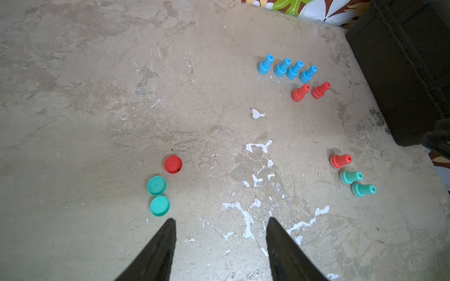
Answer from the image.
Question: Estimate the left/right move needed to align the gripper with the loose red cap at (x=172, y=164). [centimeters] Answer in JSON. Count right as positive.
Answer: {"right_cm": -7.8}

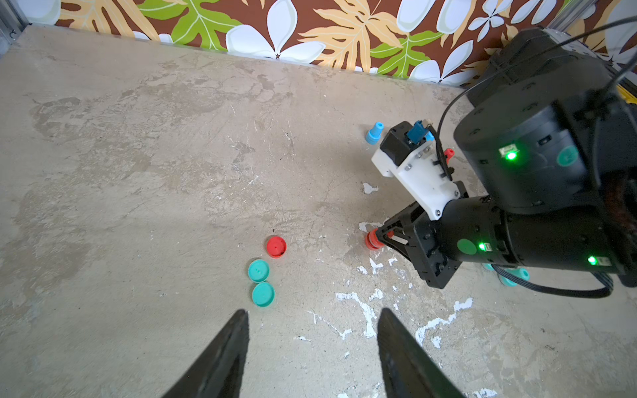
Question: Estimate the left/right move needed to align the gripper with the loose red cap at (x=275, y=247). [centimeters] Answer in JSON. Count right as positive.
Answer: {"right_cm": -5.3}

